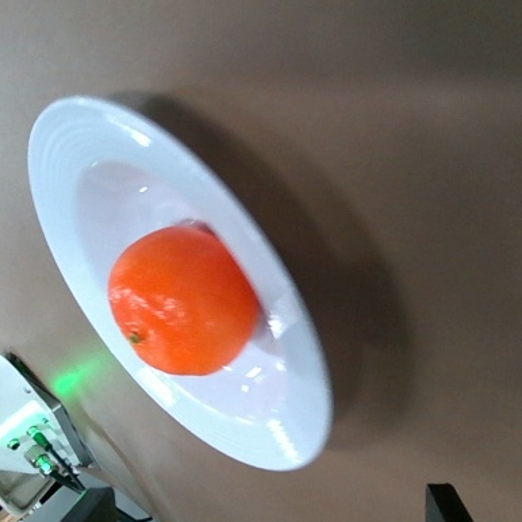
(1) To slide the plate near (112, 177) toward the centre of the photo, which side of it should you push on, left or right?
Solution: left
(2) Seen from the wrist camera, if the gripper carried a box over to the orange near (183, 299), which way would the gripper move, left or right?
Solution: left
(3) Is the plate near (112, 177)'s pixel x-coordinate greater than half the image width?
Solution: no
